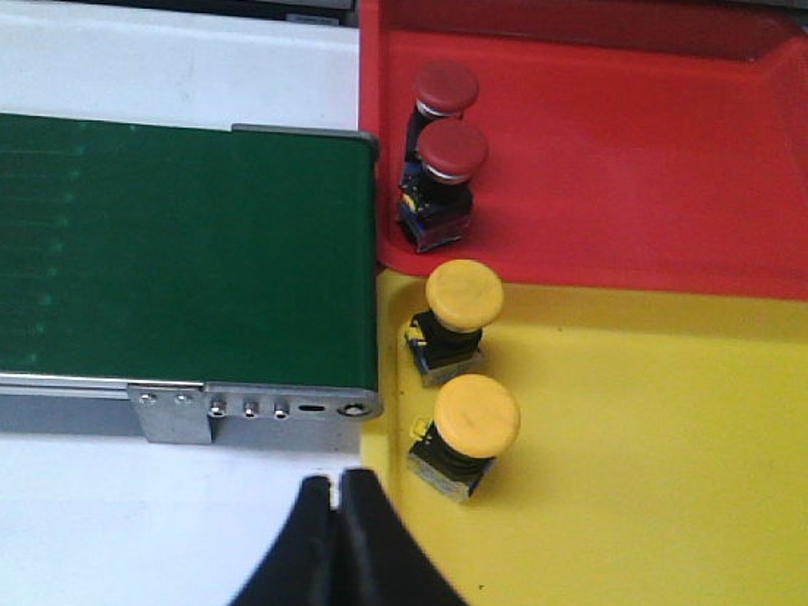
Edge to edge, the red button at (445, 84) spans 0.035 m.
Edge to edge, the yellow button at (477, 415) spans 0.037 m.
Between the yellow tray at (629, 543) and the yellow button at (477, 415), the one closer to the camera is the yellow button.
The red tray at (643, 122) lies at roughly 0.509 m from the camera.
